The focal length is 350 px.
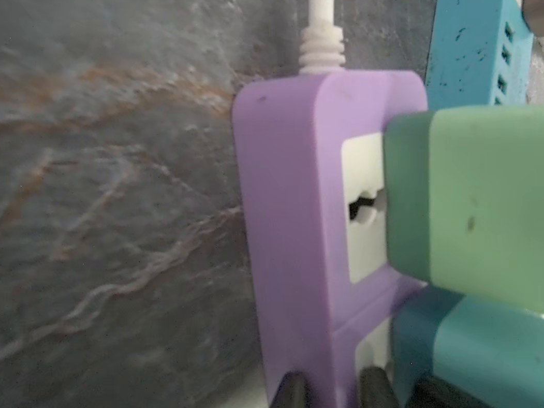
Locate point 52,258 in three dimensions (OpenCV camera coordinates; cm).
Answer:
(-4.1, 1.0, 7.5)

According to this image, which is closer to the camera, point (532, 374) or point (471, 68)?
point (532, 374)

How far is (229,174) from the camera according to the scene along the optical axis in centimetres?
9.6

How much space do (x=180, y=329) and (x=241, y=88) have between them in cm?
6.0

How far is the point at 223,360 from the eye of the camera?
102mm

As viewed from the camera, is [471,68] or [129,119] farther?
[471,68]

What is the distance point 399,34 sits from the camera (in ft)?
0.451

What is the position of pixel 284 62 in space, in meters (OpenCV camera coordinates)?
(0.004, -0.039, 0.103)

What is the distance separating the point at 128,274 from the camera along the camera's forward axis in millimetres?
84

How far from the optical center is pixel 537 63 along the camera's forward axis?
267mm

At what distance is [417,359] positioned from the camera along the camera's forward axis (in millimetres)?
90

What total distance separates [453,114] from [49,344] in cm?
9.4

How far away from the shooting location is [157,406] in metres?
0.092

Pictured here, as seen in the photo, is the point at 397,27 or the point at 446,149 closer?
the point at 446,149

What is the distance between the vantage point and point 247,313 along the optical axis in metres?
0.106

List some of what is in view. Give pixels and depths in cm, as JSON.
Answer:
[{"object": "purple power strip", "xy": [293, 209], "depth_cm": 8.3}]

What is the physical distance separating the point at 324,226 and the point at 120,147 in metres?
0.046

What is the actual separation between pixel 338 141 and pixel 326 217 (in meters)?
0.016
